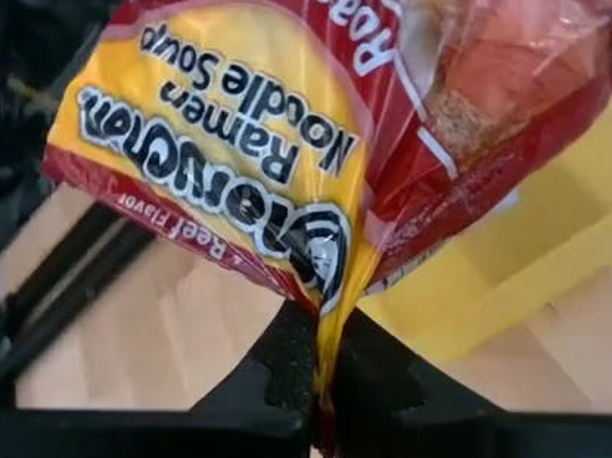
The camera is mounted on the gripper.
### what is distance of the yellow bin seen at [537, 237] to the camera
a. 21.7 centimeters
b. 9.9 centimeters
a

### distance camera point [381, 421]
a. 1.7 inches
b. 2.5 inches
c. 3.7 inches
b

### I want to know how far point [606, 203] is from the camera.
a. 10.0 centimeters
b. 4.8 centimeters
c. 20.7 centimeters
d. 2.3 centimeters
c

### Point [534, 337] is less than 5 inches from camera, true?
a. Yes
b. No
b

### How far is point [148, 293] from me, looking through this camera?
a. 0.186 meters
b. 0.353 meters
b

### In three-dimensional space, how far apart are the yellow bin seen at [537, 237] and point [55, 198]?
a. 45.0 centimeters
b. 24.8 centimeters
a

